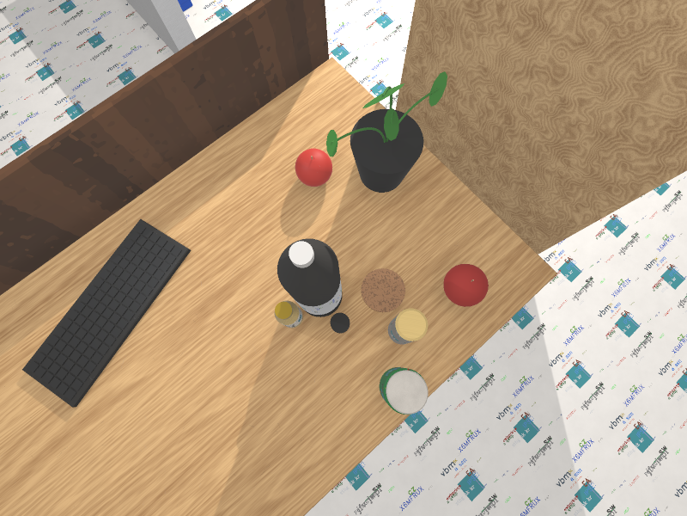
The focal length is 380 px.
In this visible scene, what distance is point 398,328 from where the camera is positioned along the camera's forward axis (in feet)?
1.99

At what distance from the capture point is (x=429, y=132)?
1.34 metres

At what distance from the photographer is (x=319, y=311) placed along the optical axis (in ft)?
2.19

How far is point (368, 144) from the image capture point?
27.83 inches

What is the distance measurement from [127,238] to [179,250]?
11.8 centimetres

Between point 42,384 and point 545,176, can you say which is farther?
point 545,176

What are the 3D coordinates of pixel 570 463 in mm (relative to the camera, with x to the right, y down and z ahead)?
(749, 676, 1242)

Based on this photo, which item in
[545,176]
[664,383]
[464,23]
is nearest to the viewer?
[464,23]

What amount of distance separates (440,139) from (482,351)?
29.87 inches

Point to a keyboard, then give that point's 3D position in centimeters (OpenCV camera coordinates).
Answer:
(106, 313), at (-46.7, 10.9, 74.0)

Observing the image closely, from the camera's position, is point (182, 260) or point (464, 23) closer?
point (182, 260)

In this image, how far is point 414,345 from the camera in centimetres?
73.1

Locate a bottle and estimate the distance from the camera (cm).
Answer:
[311, 276], 49.1 cm

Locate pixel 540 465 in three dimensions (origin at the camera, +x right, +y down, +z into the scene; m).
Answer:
(0.650, 0.684, 1.241)

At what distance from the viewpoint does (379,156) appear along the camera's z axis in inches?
27.54

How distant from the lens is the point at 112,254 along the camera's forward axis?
77.6 cm

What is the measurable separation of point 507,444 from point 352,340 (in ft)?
2.88

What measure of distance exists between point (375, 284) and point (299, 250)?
0.33 m

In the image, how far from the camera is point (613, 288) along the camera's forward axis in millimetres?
1389

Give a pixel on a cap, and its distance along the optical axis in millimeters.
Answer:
[339,322], 715 millimeters
